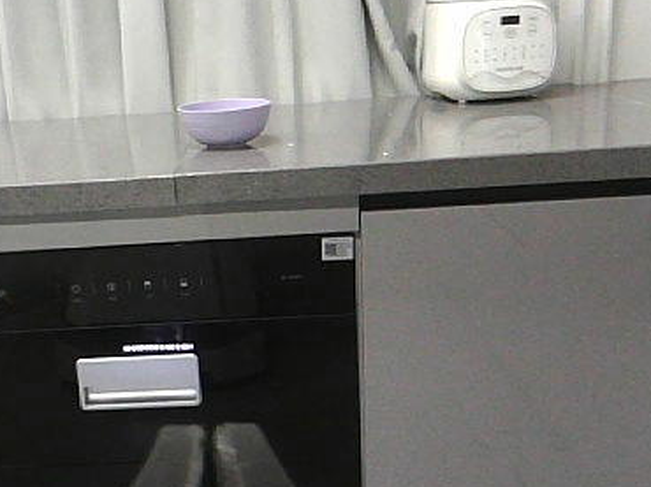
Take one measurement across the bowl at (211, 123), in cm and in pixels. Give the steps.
Physical span ≈ 11.1 cm
Edges: (183, 123), (264, 123)
Apparent span = 264 - 183 = 81 px
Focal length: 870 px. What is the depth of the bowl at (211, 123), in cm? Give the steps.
Depth = focal length * physical span / apparent span = 870 * 11.1 / 81 = 119.2 cm
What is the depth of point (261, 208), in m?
1.087
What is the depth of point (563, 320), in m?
1.118
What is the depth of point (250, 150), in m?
1.200
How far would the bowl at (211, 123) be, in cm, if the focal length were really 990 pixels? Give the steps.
Depth = focal length * physical span / apparent span = 990 * 11.1 / 81 = 135.7 cm
